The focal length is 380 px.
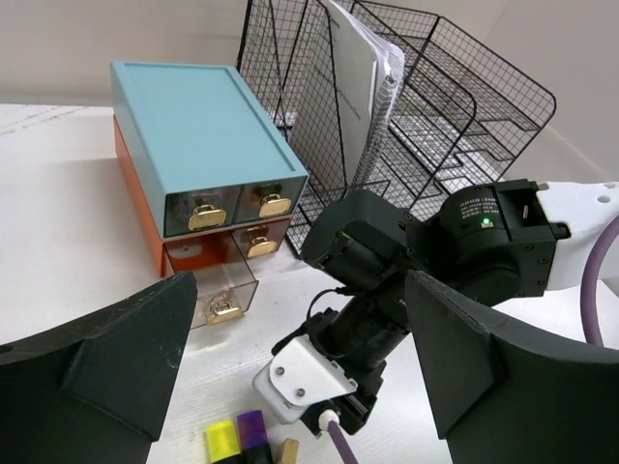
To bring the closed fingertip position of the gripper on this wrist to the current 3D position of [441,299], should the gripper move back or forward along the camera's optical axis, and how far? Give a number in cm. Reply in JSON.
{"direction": "back", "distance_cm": 4.2}

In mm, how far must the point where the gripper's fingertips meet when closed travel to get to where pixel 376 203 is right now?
143

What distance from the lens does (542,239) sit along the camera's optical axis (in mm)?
228

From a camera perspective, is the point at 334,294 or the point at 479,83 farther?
the point at 479,83

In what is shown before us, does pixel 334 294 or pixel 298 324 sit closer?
pixel 298 324

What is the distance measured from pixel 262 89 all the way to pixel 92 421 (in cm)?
72.2

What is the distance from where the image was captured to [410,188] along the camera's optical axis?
73.7 centimetres

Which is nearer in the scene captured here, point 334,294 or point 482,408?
point 482,408

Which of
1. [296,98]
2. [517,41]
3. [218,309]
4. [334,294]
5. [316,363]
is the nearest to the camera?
[316,363]

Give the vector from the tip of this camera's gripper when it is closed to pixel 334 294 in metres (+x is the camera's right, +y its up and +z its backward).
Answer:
(0.036, -0.062, -0.370)

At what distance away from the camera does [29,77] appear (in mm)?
563

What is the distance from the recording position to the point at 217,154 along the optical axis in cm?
40.8

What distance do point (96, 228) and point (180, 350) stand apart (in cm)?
40.5

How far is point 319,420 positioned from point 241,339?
7.16 inches

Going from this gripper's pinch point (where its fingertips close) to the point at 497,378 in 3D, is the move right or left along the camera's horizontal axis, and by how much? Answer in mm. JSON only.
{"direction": "right", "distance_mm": 42}

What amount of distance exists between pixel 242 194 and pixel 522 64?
77.0cm

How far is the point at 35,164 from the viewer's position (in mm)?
500

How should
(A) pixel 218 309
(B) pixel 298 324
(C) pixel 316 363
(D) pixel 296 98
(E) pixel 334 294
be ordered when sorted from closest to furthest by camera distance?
(C) pixel 316 363 → (A) pixel 218 309 → (B) pixel 298 324 → (E) pixel 334 294 → (D) pixel 296 98

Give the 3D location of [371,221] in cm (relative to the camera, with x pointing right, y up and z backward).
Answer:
(4.0, 1.0, -25.5)

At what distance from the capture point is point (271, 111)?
2.443 feet

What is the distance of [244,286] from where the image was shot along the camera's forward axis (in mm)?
407

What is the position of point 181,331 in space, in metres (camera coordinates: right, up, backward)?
(-0.046, -0.033, -0.133)

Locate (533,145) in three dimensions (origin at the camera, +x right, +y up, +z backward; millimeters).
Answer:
(496, 206, -841)

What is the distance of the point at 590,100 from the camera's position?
0.73 m

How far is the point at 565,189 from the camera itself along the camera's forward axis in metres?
0.25

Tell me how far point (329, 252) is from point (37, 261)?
1.166ft

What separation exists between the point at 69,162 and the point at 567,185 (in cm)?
57.8
